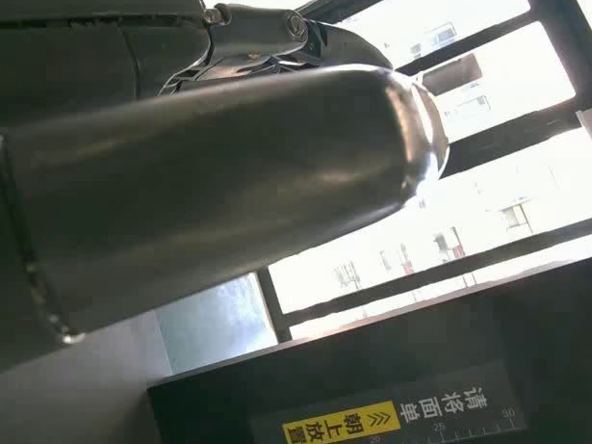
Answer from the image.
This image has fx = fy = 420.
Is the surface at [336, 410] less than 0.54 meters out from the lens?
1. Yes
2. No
1
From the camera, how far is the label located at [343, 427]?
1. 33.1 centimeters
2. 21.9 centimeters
1
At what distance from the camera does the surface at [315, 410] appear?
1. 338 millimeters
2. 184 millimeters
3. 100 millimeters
1
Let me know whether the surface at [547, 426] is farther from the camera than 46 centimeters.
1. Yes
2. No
2
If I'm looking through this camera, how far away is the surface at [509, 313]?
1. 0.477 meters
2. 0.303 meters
2
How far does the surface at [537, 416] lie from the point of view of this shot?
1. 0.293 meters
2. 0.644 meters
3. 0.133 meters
1
